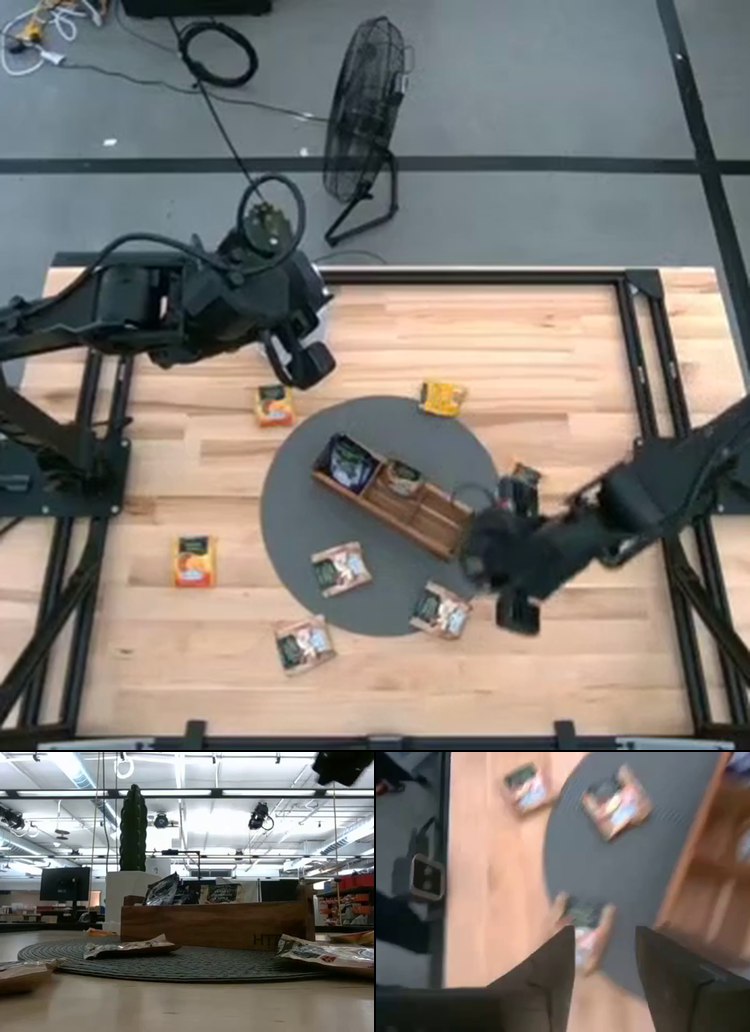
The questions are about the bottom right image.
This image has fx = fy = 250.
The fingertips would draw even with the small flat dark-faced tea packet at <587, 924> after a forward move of 5.5 in.
